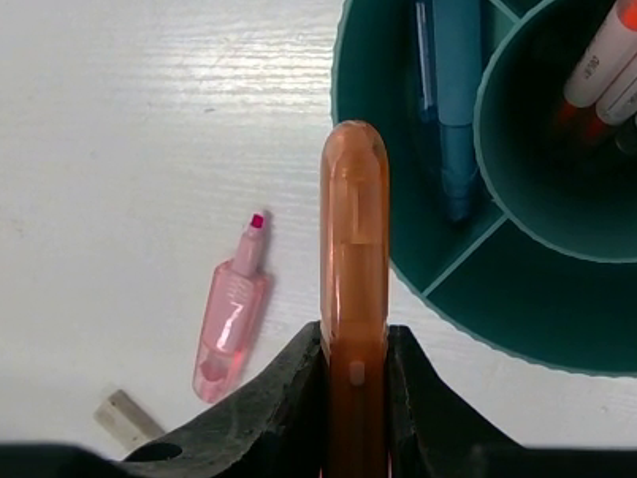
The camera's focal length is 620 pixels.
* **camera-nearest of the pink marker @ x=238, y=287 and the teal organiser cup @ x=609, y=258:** The teal organiser cup
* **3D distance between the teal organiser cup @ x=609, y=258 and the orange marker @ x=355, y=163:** 6.4 cm
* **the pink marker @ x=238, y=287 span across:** 2.6 cm
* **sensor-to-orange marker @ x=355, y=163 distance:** 11.4 cm
